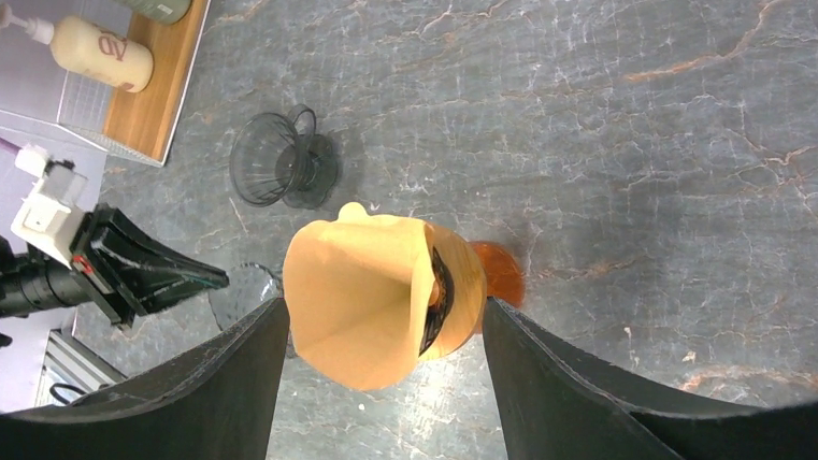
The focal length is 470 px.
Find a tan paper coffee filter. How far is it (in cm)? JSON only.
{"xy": [362, 291], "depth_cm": 32.7}
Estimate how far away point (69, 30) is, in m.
0.645
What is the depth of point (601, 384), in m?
0.080
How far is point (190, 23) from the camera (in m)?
0.701
